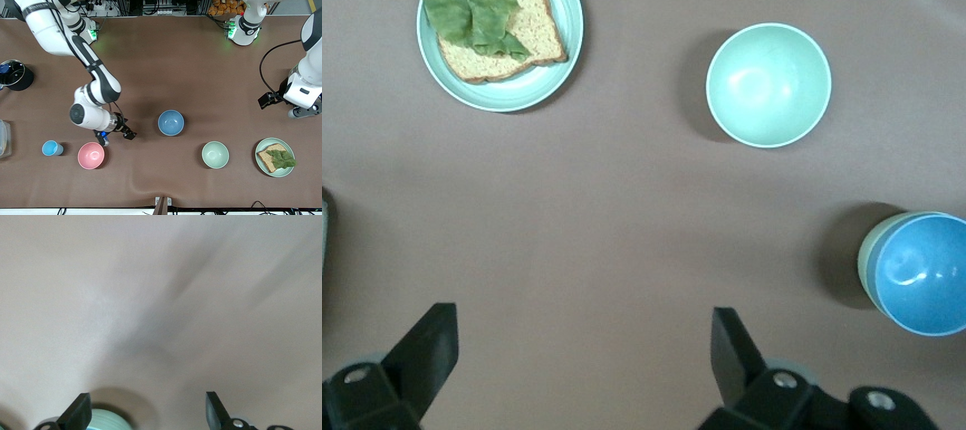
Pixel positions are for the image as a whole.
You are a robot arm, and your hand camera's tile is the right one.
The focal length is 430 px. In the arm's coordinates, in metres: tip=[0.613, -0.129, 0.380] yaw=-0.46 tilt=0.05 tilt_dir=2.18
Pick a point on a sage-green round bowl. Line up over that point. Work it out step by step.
Sage-green round bowl: pixel (867, 258)
Spot straight below the gripper: (617, 196)
Offset right in the image: about 0.286 m
Offset up in the image: about -0.069 m
Image right, in the arm's axes = (cos(yaw), sin(yaw)) = (cos(-0.46), sin(-0.46)) = (0.896, -0.444)
Image up, in the arm's axes = (-sin(yaw), cos(yaw)) = (0.444, 0.896)
Move = offset right * image right + offset up * image up = 0.286 * (0.896, -0.444) + (-0.069) * (0.444, 0.896) = (0.226, -0.189) m
Goal = tip + move = (0.613, -0.129) + (0.226, -0.189) = (0.839, -0.318) m
Length of the move = sqrt(0.226^2 + (-0.189)^2) = 0.295 m
Already lined up (within 0.02 m)? 0.295 >= 0.02, so no
